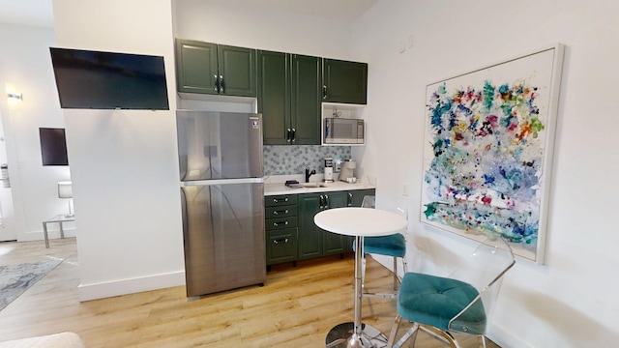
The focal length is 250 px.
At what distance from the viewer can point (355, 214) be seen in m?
1.95

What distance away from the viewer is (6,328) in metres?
1.95

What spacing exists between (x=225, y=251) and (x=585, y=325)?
252cm

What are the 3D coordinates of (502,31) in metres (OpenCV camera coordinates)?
(1.31, -0.97, 1.70)

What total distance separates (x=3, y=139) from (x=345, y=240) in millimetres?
4948

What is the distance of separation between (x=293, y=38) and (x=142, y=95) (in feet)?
6.44

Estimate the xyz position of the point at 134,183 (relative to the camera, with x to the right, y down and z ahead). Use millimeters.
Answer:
(-1671, 88, 2398)

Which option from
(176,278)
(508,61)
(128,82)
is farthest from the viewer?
(176,278)

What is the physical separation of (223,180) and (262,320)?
1.24 m

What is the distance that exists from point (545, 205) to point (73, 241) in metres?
5.53

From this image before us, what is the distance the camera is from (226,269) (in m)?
2.41

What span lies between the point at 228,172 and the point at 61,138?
10.1 feet

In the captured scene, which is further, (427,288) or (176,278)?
(176,278)

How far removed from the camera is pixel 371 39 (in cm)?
307

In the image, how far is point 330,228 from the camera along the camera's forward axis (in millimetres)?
1580

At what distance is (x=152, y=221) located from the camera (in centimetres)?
248

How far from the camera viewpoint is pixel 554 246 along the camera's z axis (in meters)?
1.47

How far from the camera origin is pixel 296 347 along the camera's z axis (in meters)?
1.78

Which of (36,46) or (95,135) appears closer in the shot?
(95,135)

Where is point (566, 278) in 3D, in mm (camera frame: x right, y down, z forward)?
(1457, 596, 1422)

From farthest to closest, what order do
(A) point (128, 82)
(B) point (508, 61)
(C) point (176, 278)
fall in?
(C) point (176, 278) > (A) point (128, 82) > (B) point (508, 61)

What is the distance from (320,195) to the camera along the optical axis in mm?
2932
